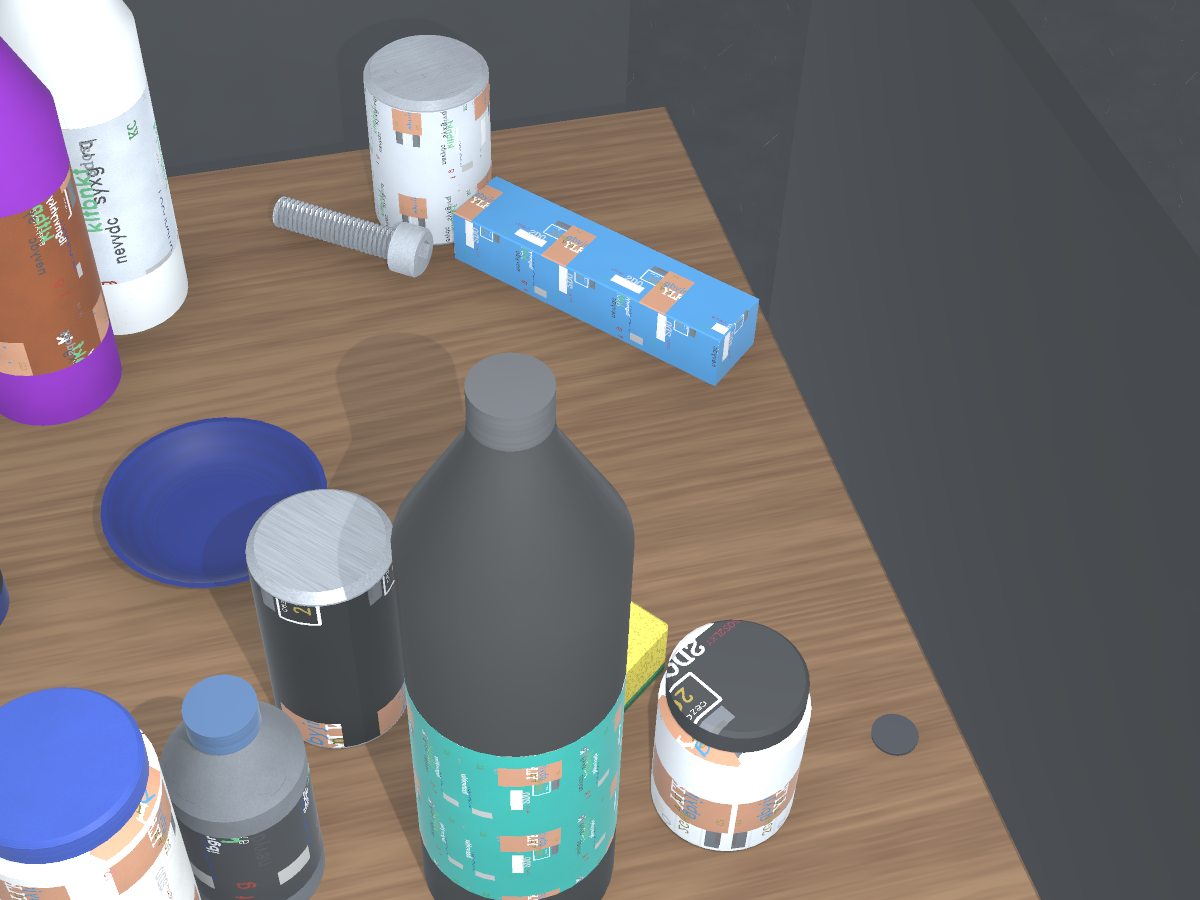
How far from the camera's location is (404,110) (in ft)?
3.26

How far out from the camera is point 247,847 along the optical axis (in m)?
0.72

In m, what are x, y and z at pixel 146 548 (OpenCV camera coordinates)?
(-0.237, 0.051, 0.898)

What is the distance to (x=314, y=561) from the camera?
75.1 cm

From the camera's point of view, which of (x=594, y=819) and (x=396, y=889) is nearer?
(x=594, y=819)

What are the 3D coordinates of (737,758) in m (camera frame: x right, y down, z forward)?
(0.059, 0.132, 0.737)

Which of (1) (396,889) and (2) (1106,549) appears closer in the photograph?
(1) (396,889)

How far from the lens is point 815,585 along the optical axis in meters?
0.90

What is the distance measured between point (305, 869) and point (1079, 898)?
475 millimetres

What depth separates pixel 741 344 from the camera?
100.5cm

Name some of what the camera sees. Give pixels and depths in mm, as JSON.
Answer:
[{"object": "can", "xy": [427, 130], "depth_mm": 1003}, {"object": "coin", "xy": [894, 734], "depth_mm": 840}]

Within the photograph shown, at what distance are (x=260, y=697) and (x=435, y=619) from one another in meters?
0.28

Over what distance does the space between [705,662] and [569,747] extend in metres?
0.11

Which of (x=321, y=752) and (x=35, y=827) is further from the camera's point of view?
(x=321, y=752)

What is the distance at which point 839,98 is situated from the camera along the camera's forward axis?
1140 millimetres

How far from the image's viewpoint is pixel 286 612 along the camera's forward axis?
748 millimetres

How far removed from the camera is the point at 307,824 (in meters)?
0.74

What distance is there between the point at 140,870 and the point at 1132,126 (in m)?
1.87
